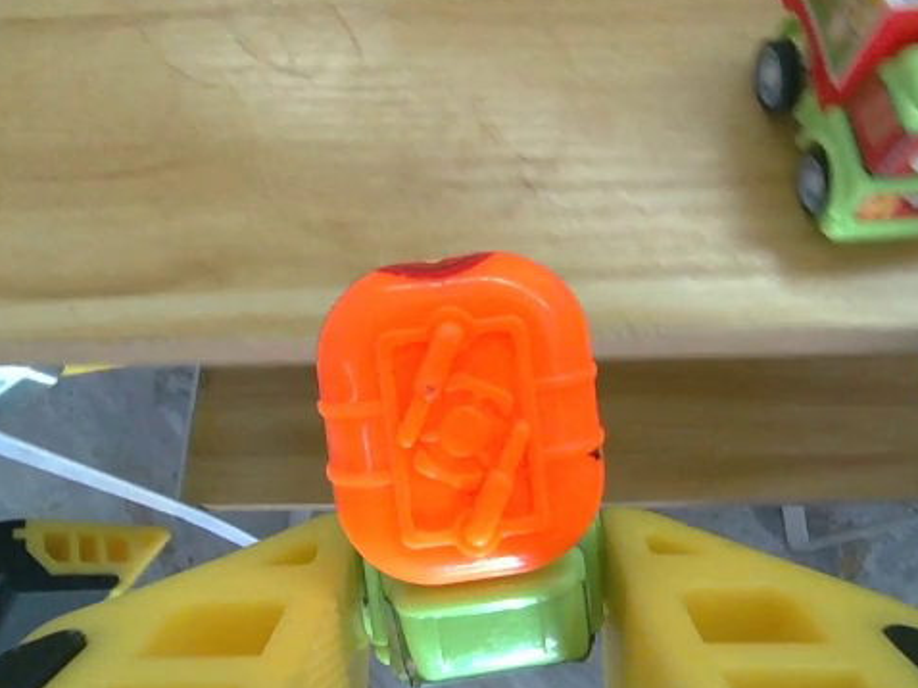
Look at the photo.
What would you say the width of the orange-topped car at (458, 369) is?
0.026 m
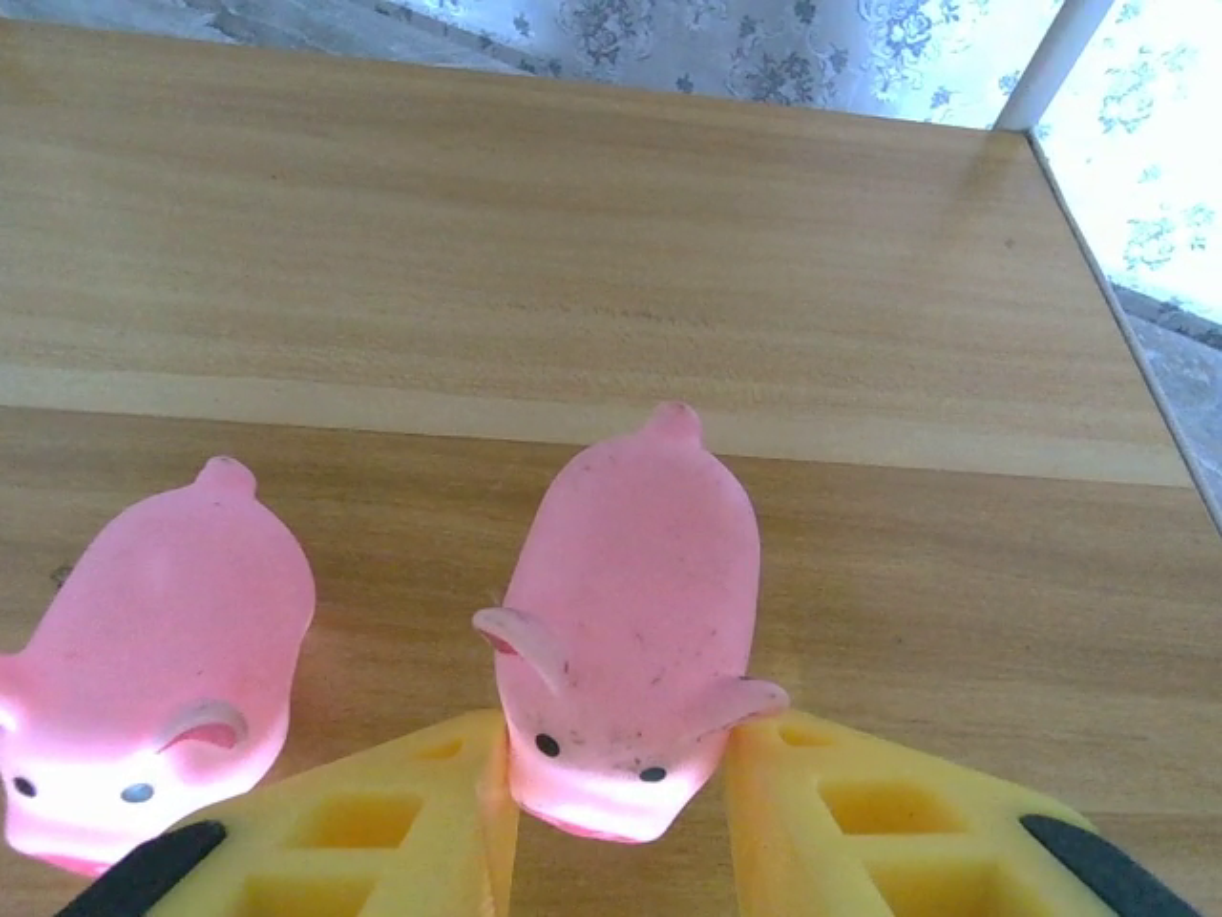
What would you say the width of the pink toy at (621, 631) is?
0.030 m
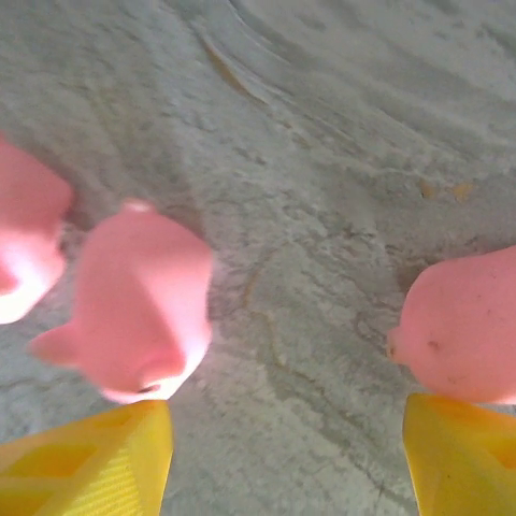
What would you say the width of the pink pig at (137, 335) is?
0.034 m
